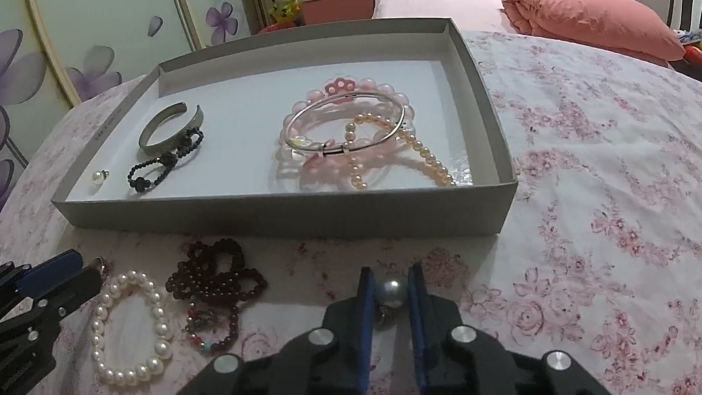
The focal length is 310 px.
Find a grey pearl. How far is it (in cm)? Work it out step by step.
Location: (391, 292)
Endpoints: (391, 277), (391, 309)
Span in pixels = 309 - 277 = 32 px
True span ≈ 1.3 cm
Distance from the camera = focal length * true span / span in pixels = 310 * 1.3 / 32 = 12.6 cm
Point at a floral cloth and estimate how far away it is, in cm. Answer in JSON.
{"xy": [644, 253], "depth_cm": 12.4}
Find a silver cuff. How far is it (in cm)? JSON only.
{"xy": [174, 109], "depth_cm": 22.9}
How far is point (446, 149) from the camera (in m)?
0.18
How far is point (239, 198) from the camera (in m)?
0.12
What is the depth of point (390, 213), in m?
0.12
